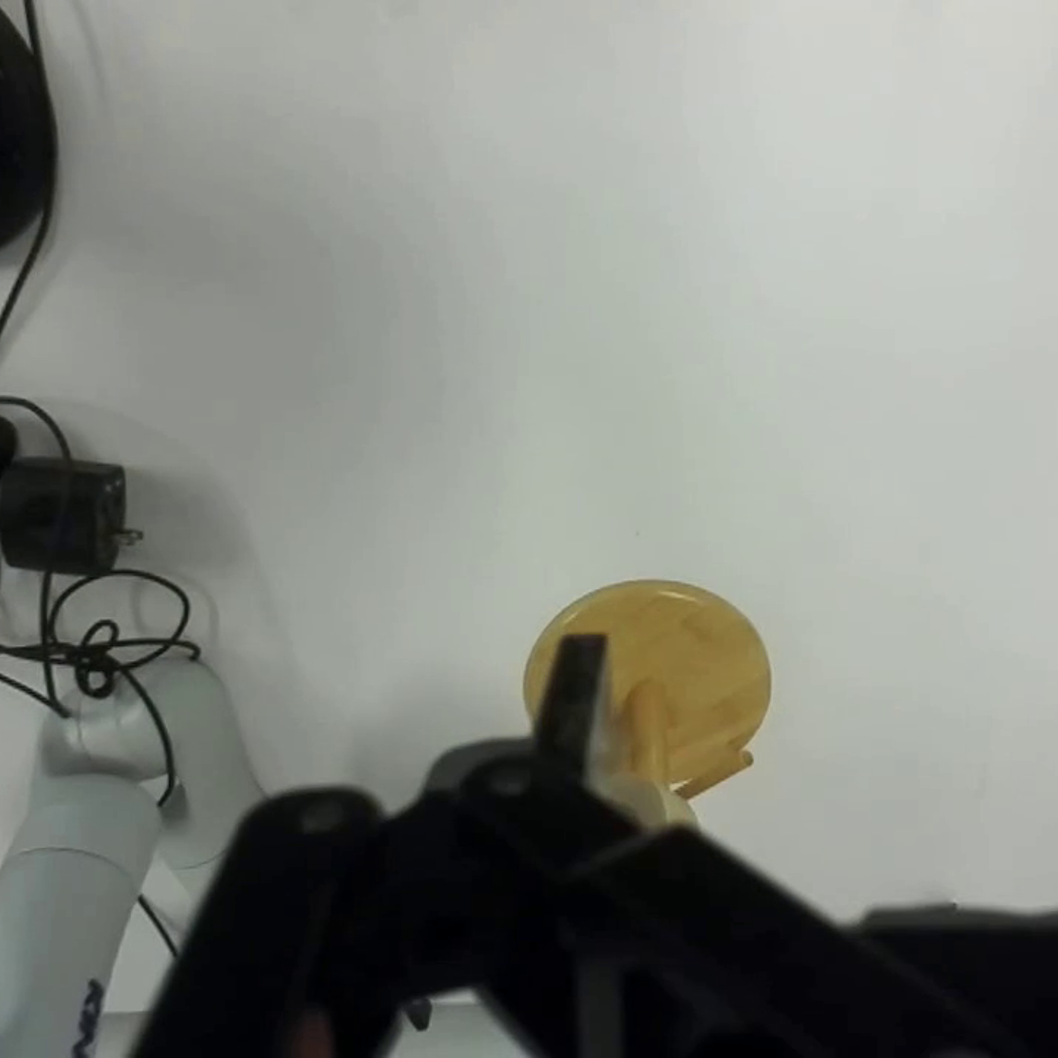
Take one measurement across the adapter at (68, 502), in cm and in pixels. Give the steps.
Real size ≈ 6.9 cm
Edge pixels: (61, 574), (73, 460)
Size in the image = sqrt((73 - 61)^2 + (574 - 460)^2) = 115 px
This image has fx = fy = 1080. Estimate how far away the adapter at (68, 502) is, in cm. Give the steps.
Depth = focal length * real size / size in the image = 1080 * 6.9 / 115 = 64.8 cm
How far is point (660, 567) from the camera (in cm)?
69.3
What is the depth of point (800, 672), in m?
0.74
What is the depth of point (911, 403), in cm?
64.5
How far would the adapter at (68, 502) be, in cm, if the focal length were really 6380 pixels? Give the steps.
Depth = focal length * real size / size in the image = 6380 * 6.9 / 115 = 382.8 cm
